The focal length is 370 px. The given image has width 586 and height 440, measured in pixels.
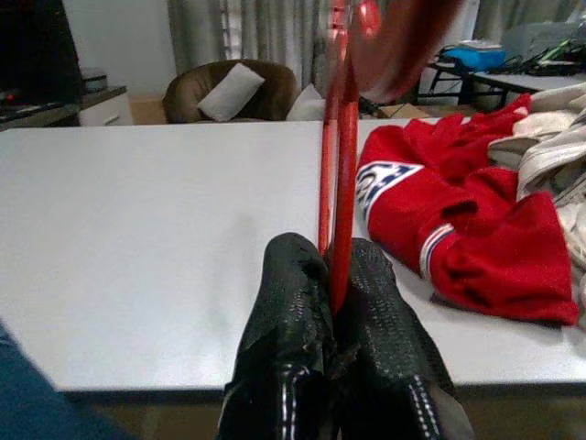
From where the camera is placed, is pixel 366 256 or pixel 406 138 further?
pixel 406 138

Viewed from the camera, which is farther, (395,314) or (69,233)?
(69,233)

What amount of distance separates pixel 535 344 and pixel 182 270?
262 mm

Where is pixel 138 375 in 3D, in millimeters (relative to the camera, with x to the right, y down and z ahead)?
(-91, 94, 219)

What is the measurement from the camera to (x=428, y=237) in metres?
0.288

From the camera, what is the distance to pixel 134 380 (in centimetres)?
21.5

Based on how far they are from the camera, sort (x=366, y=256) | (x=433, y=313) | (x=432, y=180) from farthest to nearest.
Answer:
1. (x=432, y=180)
2. (x=433, y=313)
3. (x=366, y=256)

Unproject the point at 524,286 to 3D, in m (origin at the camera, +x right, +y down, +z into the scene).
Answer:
(0.154, 0.046, 0.244)

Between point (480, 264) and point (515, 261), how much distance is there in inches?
1.01

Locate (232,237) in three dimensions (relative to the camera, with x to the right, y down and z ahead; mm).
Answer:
(-59, 20, 361)

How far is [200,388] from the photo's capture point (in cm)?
21.1

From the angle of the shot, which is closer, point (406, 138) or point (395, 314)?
point (395, 314)

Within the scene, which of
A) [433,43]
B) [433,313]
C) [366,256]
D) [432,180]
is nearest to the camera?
[433,43]

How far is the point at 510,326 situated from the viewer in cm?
24.5

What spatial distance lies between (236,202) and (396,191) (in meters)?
0.184

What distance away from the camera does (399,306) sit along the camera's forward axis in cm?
6.7

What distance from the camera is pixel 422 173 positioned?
384 millimetres

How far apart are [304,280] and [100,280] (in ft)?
0.935

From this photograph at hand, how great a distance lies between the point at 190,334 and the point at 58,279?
14.2 centimetres

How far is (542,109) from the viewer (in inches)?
22.05

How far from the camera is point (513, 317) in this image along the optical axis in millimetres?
249

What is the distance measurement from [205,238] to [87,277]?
0.105 metres

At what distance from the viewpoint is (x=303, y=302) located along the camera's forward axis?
0.064m
